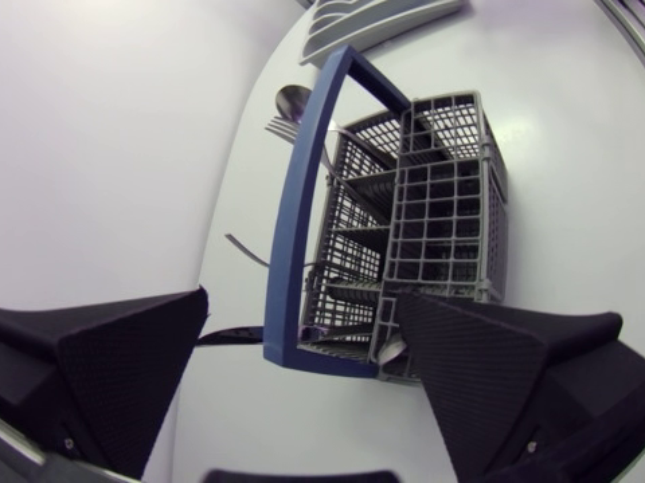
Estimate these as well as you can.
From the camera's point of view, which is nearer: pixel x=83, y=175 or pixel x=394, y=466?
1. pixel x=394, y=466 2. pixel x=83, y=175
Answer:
1
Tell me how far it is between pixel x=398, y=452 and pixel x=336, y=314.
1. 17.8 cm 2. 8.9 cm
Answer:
1
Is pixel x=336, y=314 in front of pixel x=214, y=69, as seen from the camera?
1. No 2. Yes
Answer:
2
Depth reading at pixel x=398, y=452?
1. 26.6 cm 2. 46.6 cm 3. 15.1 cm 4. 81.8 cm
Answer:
1
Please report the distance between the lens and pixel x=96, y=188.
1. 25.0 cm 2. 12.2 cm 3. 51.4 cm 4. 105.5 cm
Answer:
3
